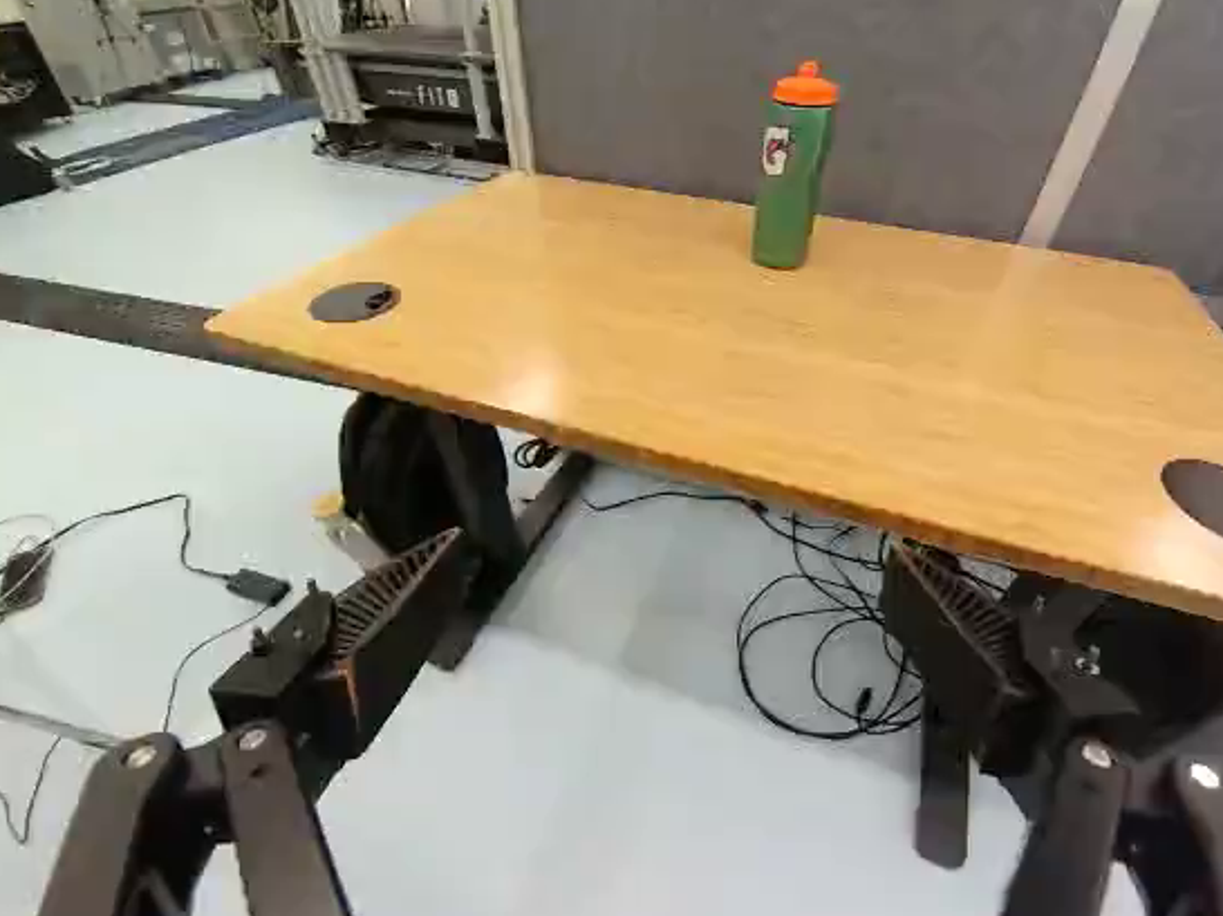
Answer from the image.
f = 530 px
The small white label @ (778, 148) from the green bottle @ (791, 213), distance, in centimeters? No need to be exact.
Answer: about 7 centimeters
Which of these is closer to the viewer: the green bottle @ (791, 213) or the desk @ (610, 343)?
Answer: the desk
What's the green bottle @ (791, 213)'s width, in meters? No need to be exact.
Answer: about 0.07 meters
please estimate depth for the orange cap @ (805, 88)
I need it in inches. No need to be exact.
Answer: about 22 inches
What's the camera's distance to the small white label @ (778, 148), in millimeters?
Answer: about 601 millimeters
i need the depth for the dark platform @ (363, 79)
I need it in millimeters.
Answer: about 2772 millimeters
